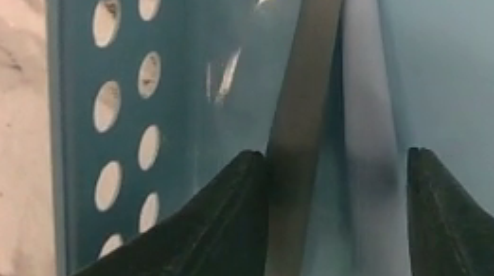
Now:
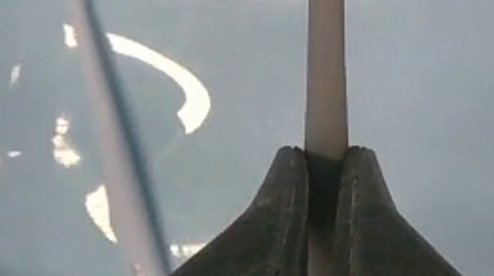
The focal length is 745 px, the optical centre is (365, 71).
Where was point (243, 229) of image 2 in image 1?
on the gripper
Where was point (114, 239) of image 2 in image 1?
out of view
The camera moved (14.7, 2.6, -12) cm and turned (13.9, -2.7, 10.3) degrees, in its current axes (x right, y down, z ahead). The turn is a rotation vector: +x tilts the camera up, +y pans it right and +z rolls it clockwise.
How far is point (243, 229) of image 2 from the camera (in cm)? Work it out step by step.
In image 1: it moves with the camera, so can't triangulate
Estimated depth ~ 10.1 cm
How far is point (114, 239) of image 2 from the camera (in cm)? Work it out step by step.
In image 1: out of view, so can't triangulate
Estimated depth ~ 26.9 cm
